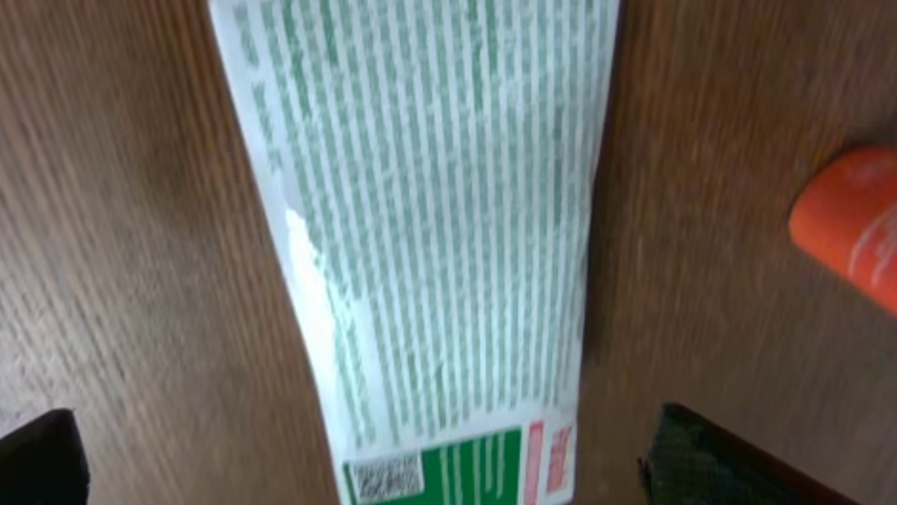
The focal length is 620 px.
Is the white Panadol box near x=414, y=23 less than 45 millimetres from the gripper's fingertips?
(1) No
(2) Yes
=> 1
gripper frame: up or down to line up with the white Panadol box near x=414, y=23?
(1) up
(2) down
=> 1
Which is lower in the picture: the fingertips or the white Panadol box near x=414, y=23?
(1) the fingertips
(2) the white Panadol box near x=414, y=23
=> 1
